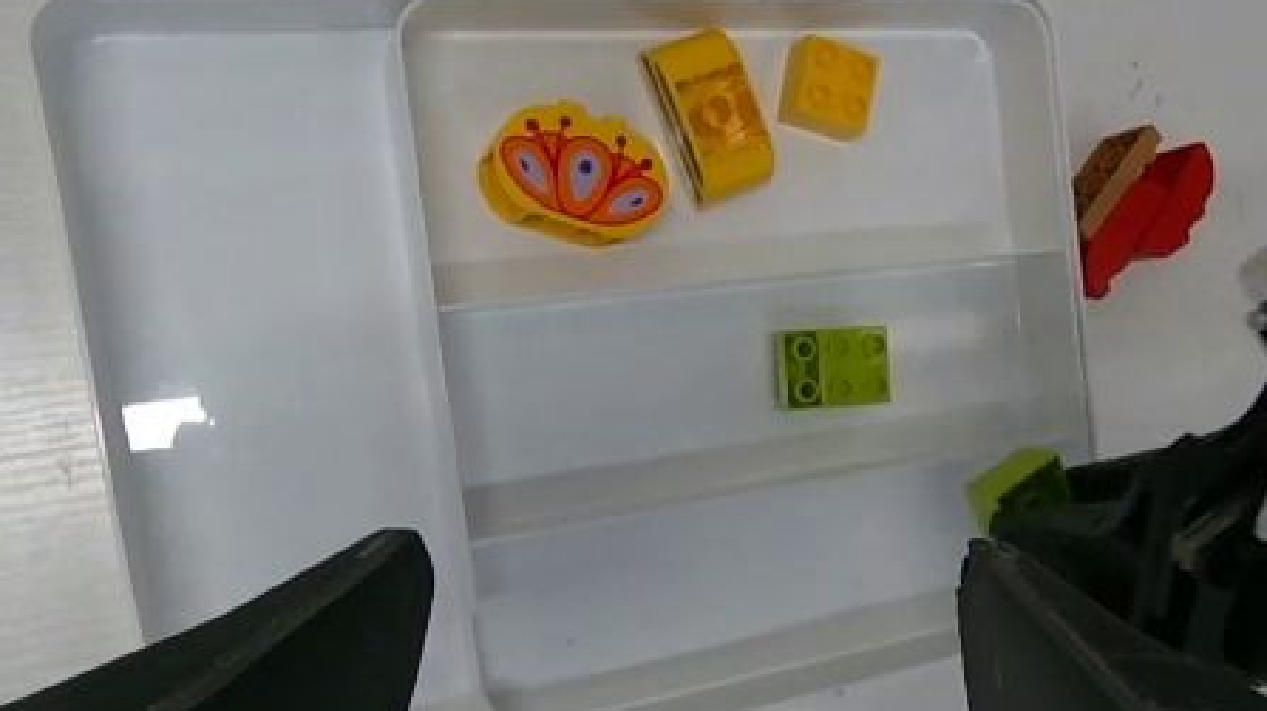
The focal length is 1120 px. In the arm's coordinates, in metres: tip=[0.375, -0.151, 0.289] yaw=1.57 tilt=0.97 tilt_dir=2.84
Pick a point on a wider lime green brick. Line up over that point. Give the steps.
Wider lime green brick: pixel (834, 366)
Where the gripper would land: (406, 497)
Offset right in the image: about 0.161 m
Offset up in the image: about 0.052 m
Image right, in the arm's axes = (cos(yaw), sin(yaw)) = (cos(1.57), sin(1.57)) = (0.001, 1.000)
Image up, in the arm's axes = (-sin(yaw), cos(yaw)) = (-1.000, 0.001)
Move = offset right * image right + offset up * image up = 0.161 * (0.001, 1.000) + 0.052 * (-1.000, 0.001) = (-0.052, 0.161) m
Target = tip + move = (0.375, -0.151) + (-0.052, 0.161) = (0.323, 0.010) m
Distance to move = sqrt((-0.052)^2 + 0.161^2) = 0.169 m
Already lined up (within 0.02 m)? 0.169 >= 0.02, so no
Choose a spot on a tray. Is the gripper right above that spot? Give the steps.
Tray: pixel (338, 355)
Where the gripper would land: (406, 497)
Offset right in the image: about -0.024 m
Offset up in the image: about 0.049 m
Image right, in the arm's axes = (cos(yaw), sin(yaw)) = (cos(1.57), sin(1.57)) = (0.001, 1.000)
Image up, in the arm's axes = (-sin(yaw), cos(yaw)) = (-1.000, 0.001)
Move = offset right * image right + offset up * image up = -0.024 * (0.001, 1.000) + 0.049 * (-1.000, 0.001) = (-0.049, -0.024) m
Target = tip + move = (0.375, -0.151) + (-0.049, -0.024) = (0.326, -0.175) m
Distance to move = sqrt((-0.049)^2 + (-0.024)^2) = 0.055 m
Lined up (within 0.02 m)? 0.055 >= 0.02, so no
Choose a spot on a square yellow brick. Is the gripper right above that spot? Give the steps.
Square yellow brick: pixel (829, 86)
Where the gripper would land: (406, 497)
Offset right in the image: about 0.152 m
Offset up in the image: about 0.160 m
Image right, in the arm's axes = (cos(yaw), sin(yaw)) = (cos(1.57), sin(1.57)) = (0.001, 1.000)
Image up, in the arm's axes = (-sin(yaw), cos(yaw)) = (-1.000, 0.001)
Move = offset right * image right + offset up * image up = 0.152 * (0.001, 1.000) + 0.160 * (-1.000, 0.001) = (-0.160, 0.152) m
Target = tip + move = (0.375, -0.151) + (-0.160, 0.152) = (0.215, 0.001) m
Distance to move = sqrt((-0.160)^2 + 0.152^2) = 0.221 m
Lined up (within 0.02 m)? 0.221 >= 0.02, so no
